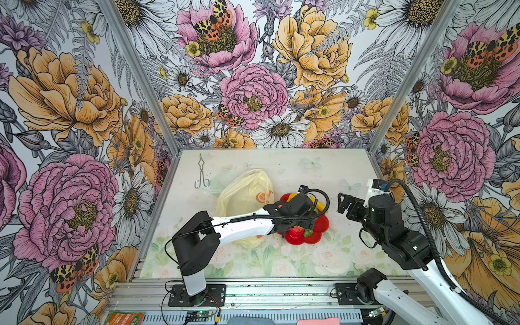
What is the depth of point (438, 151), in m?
0.800
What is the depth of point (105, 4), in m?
0.707
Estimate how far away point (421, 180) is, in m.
0.894
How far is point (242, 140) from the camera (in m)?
1.233
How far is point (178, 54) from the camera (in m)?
0.867
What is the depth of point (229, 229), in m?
0.493
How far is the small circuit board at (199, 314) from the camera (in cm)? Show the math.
Edges: (185, 314), (213, 314)
True span ≈ 10.4 cm
Span in the image = 213 - 185 = 28 px
Focal length ≈ 210 px
Depth = focal length · true span / span in the image = 210 · 10.4 / 28 = 78.0 cm
